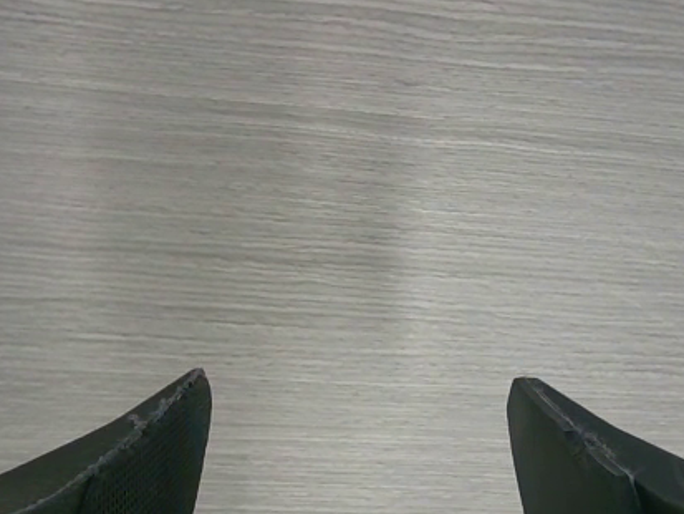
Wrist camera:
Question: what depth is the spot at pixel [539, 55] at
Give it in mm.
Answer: Depth: 304 mm.

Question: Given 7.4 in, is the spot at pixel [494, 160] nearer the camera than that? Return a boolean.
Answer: false

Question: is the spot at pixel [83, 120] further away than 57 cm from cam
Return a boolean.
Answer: false

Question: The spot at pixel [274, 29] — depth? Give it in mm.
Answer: Somewhere near 299 mm.

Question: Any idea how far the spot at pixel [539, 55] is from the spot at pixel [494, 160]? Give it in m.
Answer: Approximately 0.052 m.

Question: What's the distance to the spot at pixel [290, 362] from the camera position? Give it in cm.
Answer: The depth is 31.1 cm.

